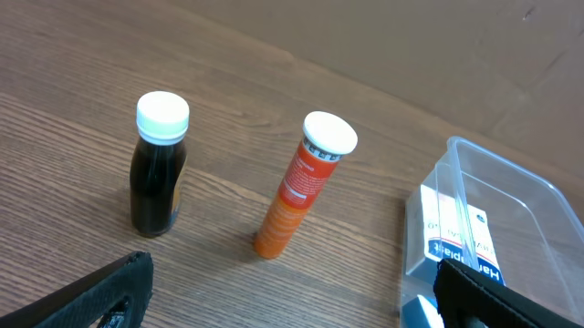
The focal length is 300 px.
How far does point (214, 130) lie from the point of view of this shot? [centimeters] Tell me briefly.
In camera coordinates, point (214, 130) has a depth of 34.6 centimeters.
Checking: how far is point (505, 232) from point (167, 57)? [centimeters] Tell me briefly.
Point (167, 57) lies at a distance from point (505, 232) of about 51.9 centimeters.
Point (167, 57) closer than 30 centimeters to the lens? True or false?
false
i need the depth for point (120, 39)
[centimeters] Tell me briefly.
Point (120, 39) lies at roughly 41.2 centimeters from the camera.
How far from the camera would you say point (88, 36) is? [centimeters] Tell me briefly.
Looking through the camera, point (88, 36) is about 39.0 centimeters away.
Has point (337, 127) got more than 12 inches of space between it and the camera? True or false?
false
